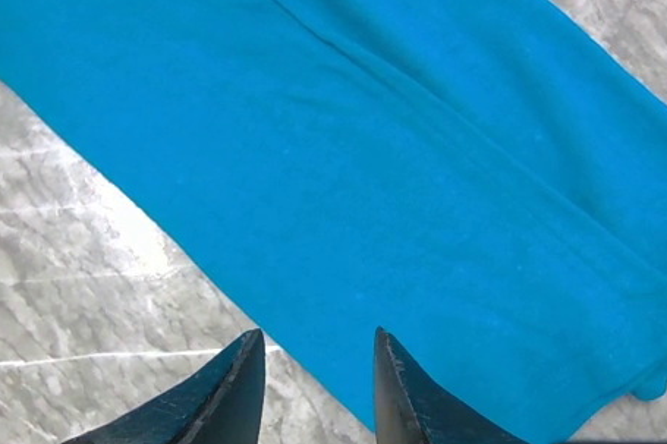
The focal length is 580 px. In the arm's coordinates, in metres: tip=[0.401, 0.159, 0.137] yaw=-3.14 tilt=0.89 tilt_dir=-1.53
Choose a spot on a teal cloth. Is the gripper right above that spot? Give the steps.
Teal cloth: at (373, 132)
Going straight down, the gripper lands at: (342, 318)
Error right in the image ~ 0.015 m
Error up in the image ~ 0.087 m
Image right, in the arm's axes = (cos(yaw), sin(yaw)) = (cos(-3.14), sin(-3.14)) = (-1.000, -0.002)
Image up, in the arm's axes = (-sin(yaw), cos(yaw)) = (0.002, -1.000)
Move = error right * image right + error up * image up = 0.015 * (-1.000, -0.002) + 0.087 * (0.002, -1.000) = (-0.015, -0.087) m
Target = tip + move = (0.401, 0.159) + (-0.015, -0.087) = (0.386, 0.072) m
Distance to move = sqrt((-0.015)**2 + (-0.087)**2) = 0.088 m
Lined up (within 0.02 m)? 0.088 >= 0.02, so no
